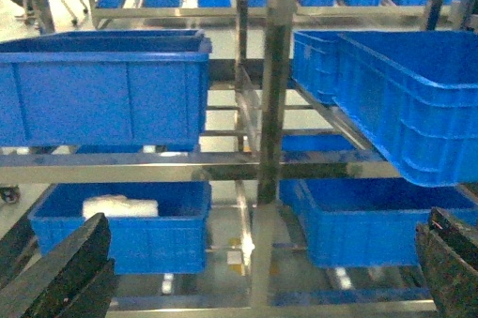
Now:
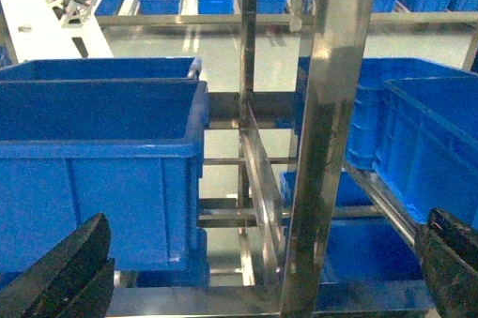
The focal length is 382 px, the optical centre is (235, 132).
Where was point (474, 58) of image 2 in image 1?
[425, 30]
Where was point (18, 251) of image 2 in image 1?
[89, 130]
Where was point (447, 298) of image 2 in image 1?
on the gripper
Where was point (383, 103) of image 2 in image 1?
[338, 51]
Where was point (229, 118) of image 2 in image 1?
[227, 80]
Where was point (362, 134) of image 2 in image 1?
[325, 78]
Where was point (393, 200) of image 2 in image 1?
[345, 118]
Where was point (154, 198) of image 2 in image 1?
[179, 91]
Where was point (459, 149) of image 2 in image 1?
[373, 62]
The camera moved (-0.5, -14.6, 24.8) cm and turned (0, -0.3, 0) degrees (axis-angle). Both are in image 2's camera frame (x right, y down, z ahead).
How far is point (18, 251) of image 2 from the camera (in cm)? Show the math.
Match in image 1: (89, 130)
Lens distortion: small
With the camera's turn undone = (89, 130) rotated by (0, 0.3, 0) degrees = (91, 130)
Parallax in y = 130 − 251 = -121 px
Pixels from centre = 130 − 132 = -2 px
Depth = (focal length × move down − pixels from centre × move ahead) ÷ parallax = (382 × (-14.6) − (-2) × 24.8) ÷ (-121) = (-5577.2 − (-49.6)) ÷ (-121) = -5527.6 ÷ (-121) = 45.7 cm
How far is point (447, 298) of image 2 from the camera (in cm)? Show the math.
Match in image 1: it moves with the camera, so can't triangulate
Estimated depth ≈ 9.1 cm
